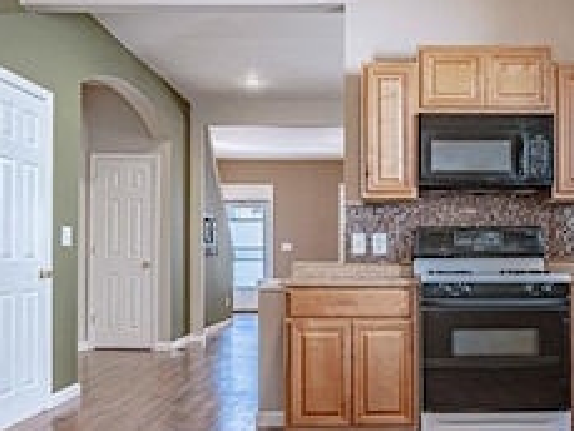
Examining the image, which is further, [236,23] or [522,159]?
[236,23]

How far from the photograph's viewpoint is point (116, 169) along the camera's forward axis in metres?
7.92

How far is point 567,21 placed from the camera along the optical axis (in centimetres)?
433

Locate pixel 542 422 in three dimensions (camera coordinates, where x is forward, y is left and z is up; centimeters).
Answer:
(366, -126, -102)

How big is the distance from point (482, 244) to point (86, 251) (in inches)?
190

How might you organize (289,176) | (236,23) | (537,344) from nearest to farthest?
(537,344)
(236,23)
(289,176)

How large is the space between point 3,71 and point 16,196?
69cm

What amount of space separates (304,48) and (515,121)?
2676 millimetres

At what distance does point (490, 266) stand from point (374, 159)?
875mm

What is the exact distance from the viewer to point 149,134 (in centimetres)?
781

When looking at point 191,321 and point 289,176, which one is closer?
point 191,321

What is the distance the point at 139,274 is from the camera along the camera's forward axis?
786 cm

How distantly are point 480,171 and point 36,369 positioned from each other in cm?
287

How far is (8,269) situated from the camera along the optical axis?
449 centimetres

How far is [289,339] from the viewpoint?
390cm

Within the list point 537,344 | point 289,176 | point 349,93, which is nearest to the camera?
point 537,344

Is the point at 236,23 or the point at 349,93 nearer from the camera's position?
the point at 349,93

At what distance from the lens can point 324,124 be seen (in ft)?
27.9

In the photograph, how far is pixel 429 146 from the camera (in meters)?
4.03

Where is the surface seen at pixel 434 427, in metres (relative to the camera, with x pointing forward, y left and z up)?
(3.71, -0.73, -1.05)

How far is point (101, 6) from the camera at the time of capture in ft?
15.2

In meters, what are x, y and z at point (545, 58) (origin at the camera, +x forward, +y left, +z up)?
(4.02, -1.36, 0.81)

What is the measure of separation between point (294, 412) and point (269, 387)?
1.66ft
